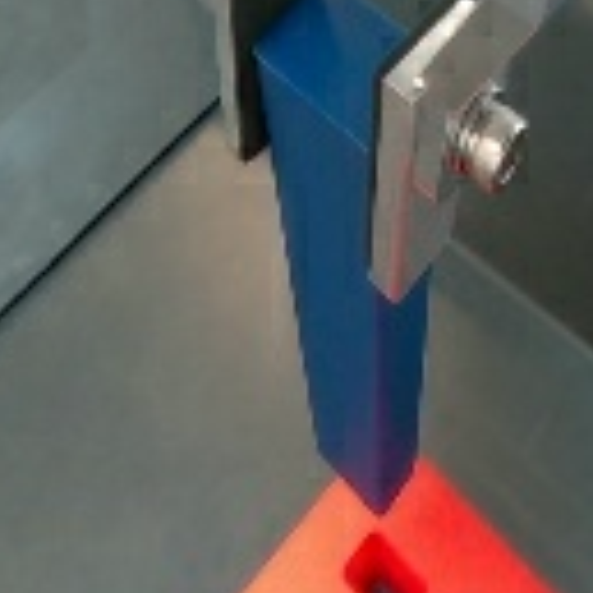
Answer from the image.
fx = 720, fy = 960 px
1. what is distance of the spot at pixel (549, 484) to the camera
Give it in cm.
40.5
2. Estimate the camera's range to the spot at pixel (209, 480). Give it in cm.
43.5
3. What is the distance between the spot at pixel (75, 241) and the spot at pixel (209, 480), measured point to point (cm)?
19.4
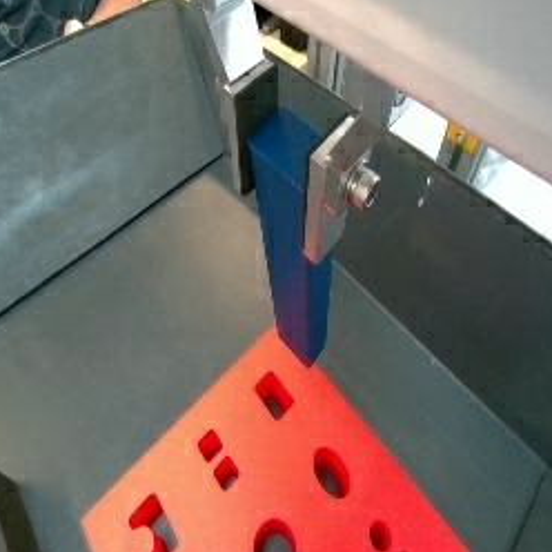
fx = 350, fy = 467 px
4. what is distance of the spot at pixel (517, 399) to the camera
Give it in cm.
36.7
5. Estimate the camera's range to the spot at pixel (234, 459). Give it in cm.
31.3
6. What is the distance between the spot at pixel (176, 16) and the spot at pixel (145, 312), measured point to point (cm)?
37.7
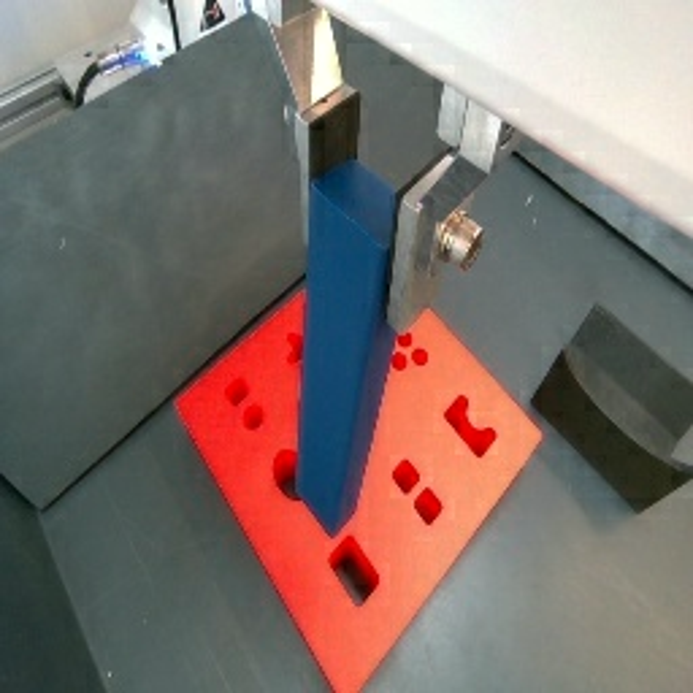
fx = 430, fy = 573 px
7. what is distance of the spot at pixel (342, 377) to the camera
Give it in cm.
16.7
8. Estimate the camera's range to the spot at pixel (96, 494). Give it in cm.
39.1
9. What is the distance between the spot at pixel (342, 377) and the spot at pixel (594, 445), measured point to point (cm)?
32.9
